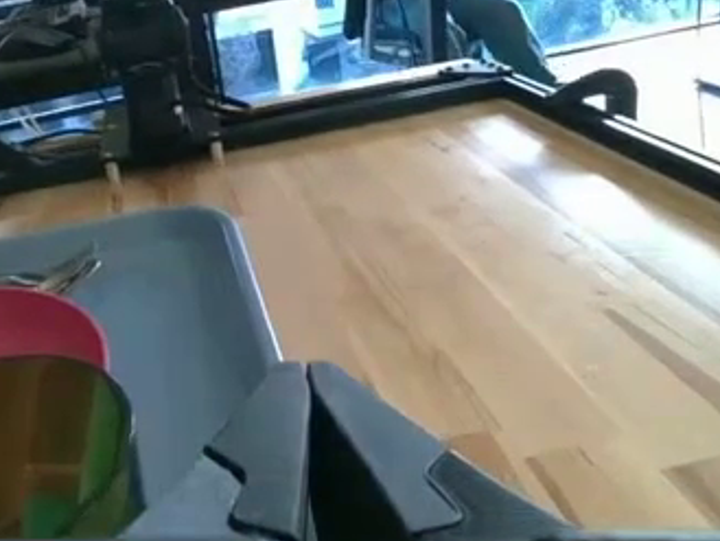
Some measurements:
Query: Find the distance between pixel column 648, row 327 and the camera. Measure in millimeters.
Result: 399
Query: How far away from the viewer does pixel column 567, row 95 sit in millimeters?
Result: 686
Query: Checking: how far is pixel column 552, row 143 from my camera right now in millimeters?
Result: 650
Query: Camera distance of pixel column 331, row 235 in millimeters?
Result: 530
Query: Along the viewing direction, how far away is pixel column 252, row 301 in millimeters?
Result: 414
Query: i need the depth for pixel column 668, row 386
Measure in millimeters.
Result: 356
